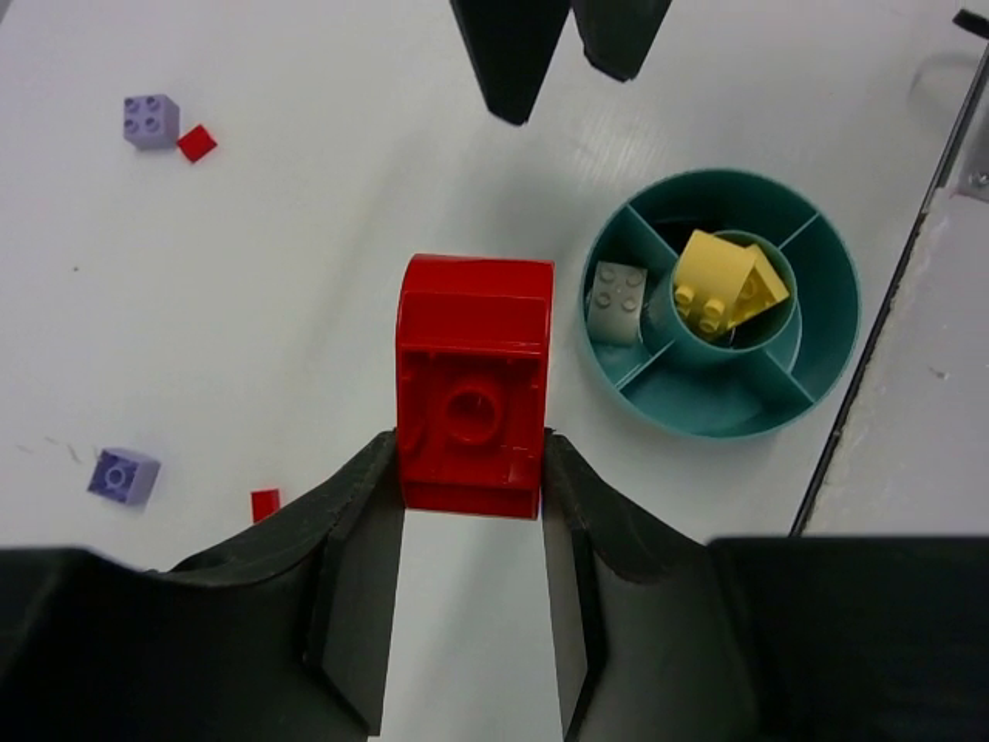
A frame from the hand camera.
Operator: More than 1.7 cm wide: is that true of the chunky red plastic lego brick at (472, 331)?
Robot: Yes.
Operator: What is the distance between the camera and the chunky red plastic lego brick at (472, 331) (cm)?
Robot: 12.6 cm.
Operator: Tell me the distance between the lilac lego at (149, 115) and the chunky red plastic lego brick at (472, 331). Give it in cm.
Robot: Estimated: 43.7 cm.
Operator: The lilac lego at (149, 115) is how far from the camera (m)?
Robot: It's about 0.437 m away.
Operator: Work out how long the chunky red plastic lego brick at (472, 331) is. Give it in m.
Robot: Approximately 0.057 m.
